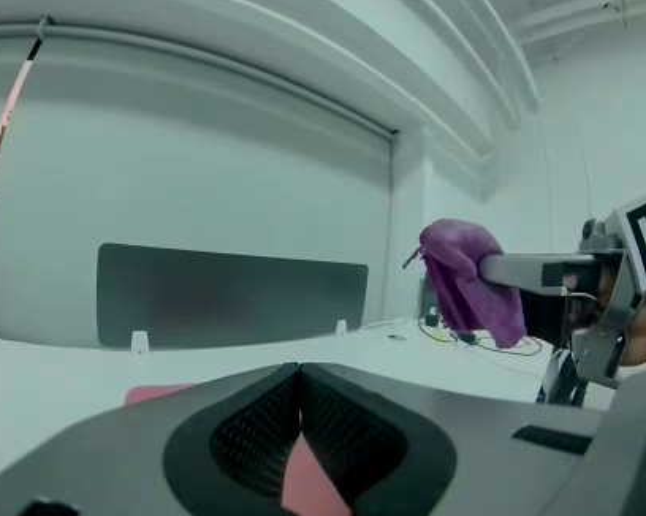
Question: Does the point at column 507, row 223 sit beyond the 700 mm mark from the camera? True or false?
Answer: True.

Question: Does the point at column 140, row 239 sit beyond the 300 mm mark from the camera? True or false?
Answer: True.

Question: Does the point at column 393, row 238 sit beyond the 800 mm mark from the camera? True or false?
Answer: True.

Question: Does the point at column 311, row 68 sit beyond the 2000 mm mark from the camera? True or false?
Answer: False.

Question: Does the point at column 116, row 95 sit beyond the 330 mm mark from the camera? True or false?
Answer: True.

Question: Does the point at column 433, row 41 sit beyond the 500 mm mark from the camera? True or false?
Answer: True.

